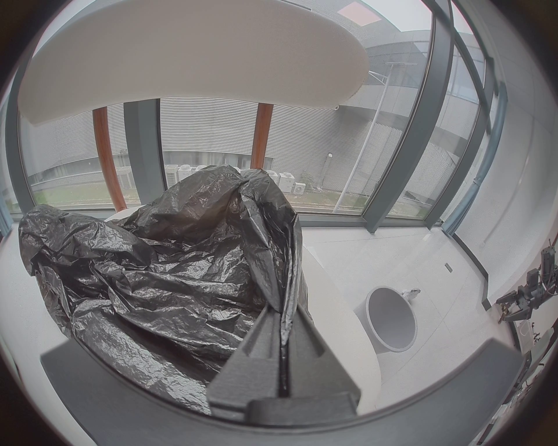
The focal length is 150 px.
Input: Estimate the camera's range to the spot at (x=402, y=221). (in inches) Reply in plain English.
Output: The depth is 56.4 inches.
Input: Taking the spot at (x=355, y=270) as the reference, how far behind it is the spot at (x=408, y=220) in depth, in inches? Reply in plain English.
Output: The spot at (x=408, y=220) sits 25.8 inches further back.
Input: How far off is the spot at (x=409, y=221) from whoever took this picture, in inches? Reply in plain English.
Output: Roughly 58.5 inches from the viewpoint.
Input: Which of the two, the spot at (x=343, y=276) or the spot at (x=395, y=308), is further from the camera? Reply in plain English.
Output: Probably the spot at (x=343, y=276).
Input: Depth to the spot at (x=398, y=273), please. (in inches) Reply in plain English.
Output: About 34.6 inches from the camera.
